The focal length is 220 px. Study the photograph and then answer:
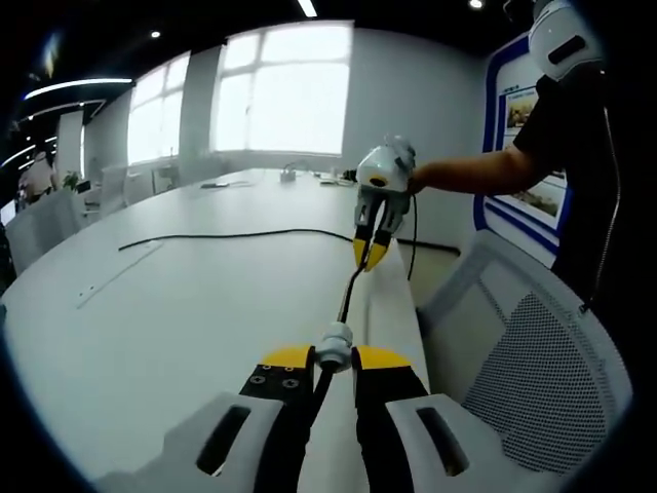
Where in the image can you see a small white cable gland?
(335,347)

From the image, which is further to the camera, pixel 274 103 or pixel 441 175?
pixel 274 103

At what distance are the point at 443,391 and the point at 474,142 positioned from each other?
2.513 m

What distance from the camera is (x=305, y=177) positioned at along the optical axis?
1.539 meters

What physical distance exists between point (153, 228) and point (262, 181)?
0.842 m

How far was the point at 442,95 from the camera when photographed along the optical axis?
1.661 m

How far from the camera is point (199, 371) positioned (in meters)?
0.180

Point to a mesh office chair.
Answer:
[524, 349]

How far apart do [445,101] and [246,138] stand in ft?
7.670

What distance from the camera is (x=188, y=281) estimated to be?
1.046 feet

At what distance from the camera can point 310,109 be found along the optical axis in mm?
2045

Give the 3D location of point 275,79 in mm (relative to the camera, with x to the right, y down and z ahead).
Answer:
(-671, -1985, 1929)

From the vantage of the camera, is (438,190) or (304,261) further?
(438,190)

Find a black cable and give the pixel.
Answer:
(349, 293)

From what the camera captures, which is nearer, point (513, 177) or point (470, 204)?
point (513, 177)

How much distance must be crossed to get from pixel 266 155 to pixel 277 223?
6.850 feet

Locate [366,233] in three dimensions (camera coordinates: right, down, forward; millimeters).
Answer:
(53, -22, 333)

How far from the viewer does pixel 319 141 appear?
2.188 metres

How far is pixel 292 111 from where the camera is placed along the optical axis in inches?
82.03

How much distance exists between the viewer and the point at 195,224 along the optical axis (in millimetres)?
557
